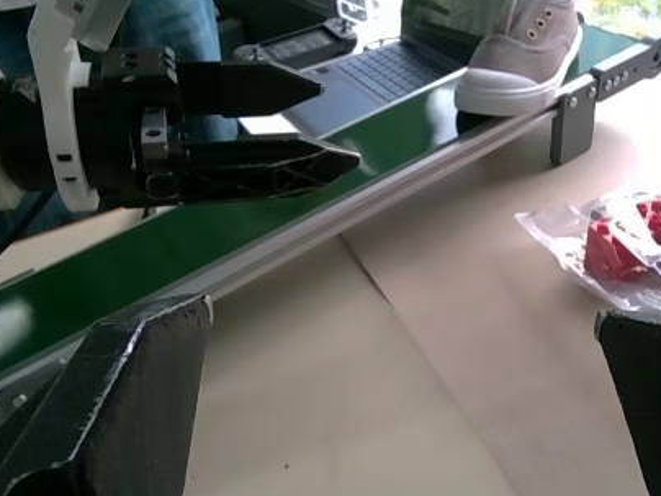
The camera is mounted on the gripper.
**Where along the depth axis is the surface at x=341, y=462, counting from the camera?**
The depth is 0.358 m.

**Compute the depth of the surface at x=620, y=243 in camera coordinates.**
The surface at x=620, y=243 sits about 0.391 m away.

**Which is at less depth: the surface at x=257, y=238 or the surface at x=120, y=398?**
That would be the surface at x=120, y=398.

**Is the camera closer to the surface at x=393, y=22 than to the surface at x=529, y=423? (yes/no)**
No.

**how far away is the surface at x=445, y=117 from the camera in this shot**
Roughly 0.515 m from the viewpoint.

